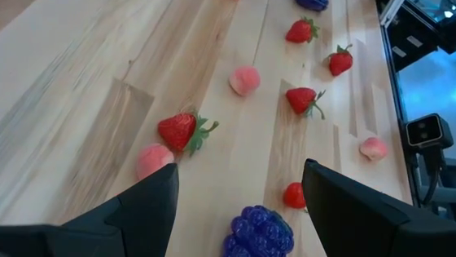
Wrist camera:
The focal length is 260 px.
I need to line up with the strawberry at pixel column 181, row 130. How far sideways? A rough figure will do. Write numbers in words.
left four centimetres

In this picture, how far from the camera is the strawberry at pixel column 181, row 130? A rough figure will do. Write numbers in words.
twenty-two centimetres

